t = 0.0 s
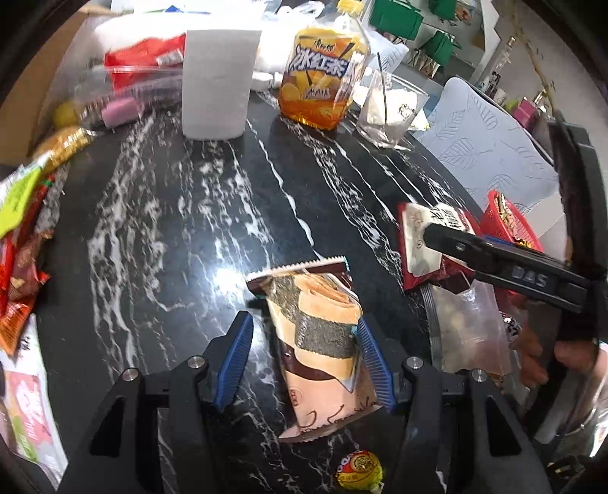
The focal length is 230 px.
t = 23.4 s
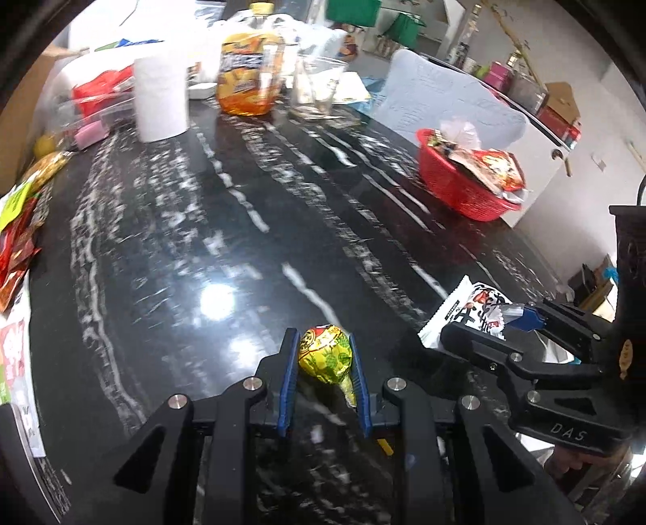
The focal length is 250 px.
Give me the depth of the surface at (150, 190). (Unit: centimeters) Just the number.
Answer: 19.2
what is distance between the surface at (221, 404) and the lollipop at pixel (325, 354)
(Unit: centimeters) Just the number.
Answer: 5.1
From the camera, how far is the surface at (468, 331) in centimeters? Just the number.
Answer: 11.3
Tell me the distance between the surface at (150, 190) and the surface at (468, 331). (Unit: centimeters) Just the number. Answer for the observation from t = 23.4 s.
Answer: 28.3
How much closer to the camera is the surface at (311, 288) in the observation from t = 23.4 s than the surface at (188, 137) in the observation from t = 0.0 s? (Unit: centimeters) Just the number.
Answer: 4.2
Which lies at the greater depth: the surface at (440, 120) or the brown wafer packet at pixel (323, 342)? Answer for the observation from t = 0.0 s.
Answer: surface at (440, 120)
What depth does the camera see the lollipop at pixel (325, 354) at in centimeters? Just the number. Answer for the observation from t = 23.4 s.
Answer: 10.4
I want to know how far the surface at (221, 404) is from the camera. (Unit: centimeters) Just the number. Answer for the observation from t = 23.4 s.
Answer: 6.6
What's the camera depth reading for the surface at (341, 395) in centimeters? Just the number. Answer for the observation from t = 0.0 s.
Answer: 9.1
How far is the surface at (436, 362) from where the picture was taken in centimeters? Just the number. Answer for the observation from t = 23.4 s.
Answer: 15.8
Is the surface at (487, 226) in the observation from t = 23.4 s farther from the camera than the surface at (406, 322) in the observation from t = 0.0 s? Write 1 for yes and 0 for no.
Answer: 1
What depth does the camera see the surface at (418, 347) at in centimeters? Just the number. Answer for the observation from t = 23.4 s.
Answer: 16.2
